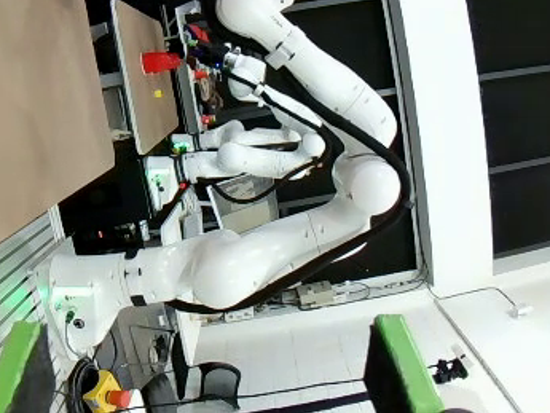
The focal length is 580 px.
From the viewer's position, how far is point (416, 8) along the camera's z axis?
414.2cm

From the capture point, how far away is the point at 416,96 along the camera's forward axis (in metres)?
4.29

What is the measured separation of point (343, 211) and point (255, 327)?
3.57m

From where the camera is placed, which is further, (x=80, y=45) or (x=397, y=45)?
(x=397, y=45)

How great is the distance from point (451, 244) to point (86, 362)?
384.5cm

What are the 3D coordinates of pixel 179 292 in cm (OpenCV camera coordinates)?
(-17.6, 16.2, 106.2)

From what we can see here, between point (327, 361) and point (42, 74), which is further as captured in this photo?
point (327, 361)

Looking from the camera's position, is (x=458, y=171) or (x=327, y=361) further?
(x=458, y=171)

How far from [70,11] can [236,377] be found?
2833 millimetres

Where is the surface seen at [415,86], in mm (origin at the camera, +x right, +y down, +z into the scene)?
(1084, -897, 4276)

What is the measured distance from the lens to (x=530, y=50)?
423.7 centimetres

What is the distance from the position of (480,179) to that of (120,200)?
322.1cm

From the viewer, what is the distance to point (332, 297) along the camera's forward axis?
466.2cm

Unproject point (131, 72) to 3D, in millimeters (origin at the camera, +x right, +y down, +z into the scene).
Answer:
(-520, -488, 2026)

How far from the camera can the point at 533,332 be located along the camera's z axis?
356.3 centimetres

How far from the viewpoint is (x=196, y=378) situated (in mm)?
3598

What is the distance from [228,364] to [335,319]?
1.07m

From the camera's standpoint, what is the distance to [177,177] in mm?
2236

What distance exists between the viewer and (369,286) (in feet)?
15.42

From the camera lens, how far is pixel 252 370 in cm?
380.0

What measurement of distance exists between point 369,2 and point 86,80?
12.238ft

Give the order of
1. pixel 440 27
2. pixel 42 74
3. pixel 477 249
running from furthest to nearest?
pixel 477 249
pixel 440 27
pixel 42 74

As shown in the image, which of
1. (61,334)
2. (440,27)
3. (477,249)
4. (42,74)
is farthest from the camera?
(477,249)
